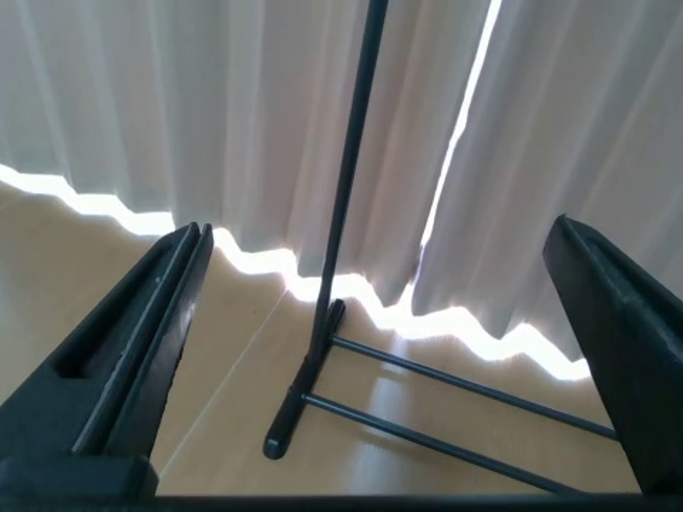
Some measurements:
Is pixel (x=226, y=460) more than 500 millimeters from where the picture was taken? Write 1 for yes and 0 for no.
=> 1
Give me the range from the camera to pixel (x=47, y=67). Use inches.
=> Along the camera's viewing axis, pixel (x=47, y=67) is 40.7 inches out.
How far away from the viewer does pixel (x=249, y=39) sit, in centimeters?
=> The estimated depth of pixel (x=249, y=39) from the camera is 85.0 centimeters.
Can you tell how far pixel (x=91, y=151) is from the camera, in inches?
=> The camera sees pixel (x=91, y=151) at a depth of 45.0 inches.
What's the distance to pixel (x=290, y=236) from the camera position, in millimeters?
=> Seen from the camera, pixel (x=290, y=236) lies at a depth of 1103 millimeters.
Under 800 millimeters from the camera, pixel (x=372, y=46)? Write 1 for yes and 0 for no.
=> 1
